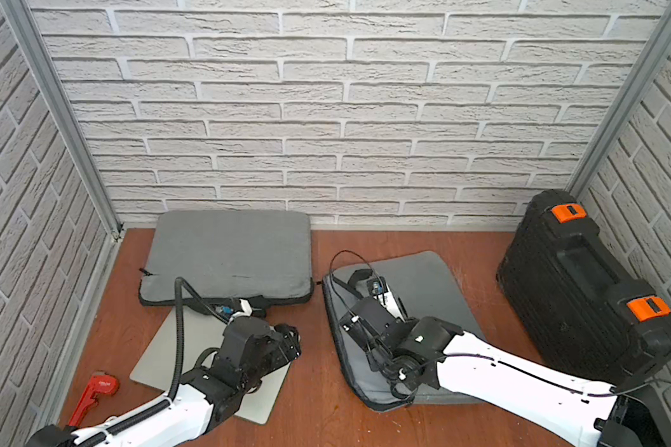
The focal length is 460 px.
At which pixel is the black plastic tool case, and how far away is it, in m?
(578, 308), 0.848 m
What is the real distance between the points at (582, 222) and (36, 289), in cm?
107.0
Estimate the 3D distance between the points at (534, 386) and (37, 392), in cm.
91.5
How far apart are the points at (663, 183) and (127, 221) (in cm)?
124.1
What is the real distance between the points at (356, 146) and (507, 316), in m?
0.530
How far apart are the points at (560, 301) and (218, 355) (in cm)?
63.8
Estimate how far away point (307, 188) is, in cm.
117.6
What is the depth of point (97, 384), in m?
0.924
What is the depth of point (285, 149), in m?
1.095
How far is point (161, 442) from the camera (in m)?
0.536
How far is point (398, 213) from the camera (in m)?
1.241
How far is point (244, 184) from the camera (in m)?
1.174
